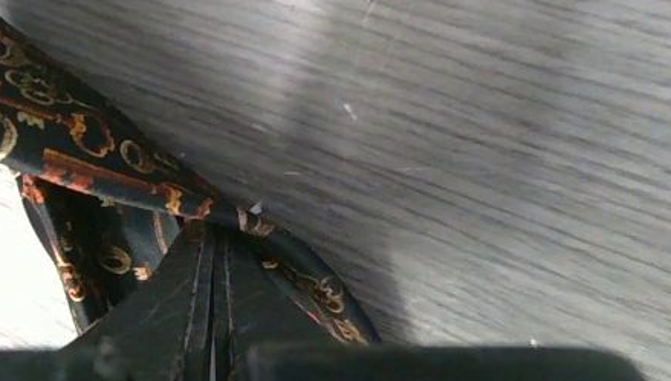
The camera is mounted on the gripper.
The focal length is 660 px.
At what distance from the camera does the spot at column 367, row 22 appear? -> 0.116 m
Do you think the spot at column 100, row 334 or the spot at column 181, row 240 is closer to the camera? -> the spot at column 100, row 334
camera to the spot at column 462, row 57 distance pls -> 0.114 m
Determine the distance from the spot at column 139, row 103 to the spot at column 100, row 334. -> 0.073 m
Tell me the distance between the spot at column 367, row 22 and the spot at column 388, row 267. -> 0.051 m
